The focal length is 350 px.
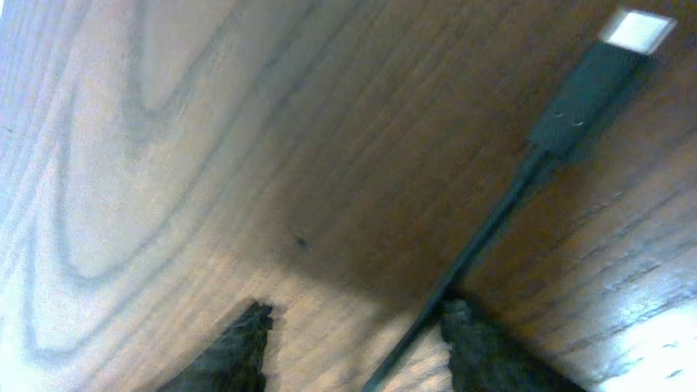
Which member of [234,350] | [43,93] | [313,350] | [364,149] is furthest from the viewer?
[43,93]

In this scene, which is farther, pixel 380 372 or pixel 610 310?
pixel 380 372

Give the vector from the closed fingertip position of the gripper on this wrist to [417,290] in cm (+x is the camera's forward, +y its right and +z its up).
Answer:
(0.4, 2.1, 0.8)

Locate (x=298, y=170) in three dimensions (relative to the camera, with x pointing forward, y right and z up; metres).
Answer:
(0.109, -0.014, 0.007)

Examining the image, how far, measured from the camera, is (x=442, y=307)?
9.1 cm

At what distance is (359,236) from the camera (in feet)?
0.342

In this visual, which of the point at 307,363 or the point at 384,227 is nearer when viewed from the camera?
the point at 384,227

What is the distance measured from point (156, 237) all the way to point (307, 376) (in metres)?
0.083

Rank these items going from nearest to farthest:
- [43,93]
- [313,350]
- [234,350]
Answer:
1. [234,350]
2. [313,350]
3. [43,93]

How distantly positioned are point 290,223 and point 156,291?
83mm

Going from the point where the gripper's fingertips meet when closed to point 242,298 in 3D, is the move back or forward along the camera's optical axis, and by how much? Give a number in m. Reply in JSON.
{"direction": "forward", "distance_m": 0.036}

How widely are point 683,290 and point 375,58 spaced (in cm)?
8.6

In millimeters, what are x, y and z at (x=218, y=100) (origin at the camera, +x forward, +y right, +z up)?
(118, -43, 31)

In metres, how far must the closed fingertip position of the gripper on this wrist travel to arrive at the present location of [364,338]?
0.019

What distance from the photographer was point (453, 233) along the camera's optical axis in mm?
92

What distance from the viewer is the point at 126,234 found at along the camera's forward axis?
15.6cm

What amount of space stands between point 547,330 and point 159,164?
5.50 inches

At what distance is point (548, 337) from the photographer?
8.6 cm

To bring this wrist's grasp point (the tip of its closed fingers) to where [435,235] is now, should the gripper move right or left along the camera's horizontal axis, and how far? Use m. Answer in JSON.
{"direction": "right", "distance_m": 0.024}

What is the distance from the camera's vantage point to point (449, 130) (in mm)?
88

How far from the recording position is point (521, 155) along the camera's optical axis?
0.082m

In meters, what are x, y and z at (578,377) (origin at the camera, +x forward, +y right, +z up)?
(0.085, 0.057, -0.044)

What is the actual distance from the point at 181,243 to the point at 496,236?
0.116 metres

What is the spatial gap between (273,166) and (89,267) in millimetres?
130

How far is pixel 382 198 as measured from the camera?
0.324 feet

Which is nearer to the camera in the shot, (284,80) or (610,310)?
(610,310)

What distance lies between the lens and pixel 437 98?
8.8 cm
